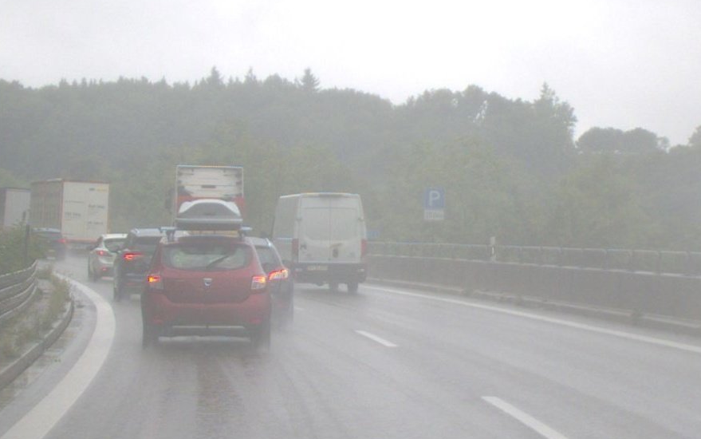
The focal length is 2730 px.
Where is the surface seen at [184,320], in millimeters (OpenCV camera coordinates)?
(-2136, 1286, 35115)

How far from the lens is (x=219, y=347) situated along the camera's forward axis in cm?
3493

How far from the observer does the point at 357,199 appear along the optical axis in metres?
69.3

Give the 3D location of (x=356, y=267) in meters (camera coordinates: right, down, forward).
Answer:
(0.16, 1.21, 69.13)

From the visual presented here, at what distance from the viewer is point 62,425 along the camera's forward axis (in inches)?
851

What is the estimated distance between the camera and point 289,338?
115 ft

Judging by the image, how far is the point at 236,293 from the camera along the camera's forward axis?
35065 mm

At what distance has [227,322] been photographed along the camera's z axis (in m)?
35.0

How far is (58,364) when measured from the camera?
104 ft

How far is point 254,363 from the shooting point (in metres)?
35.1

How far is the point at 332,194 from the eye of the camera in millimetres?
69237
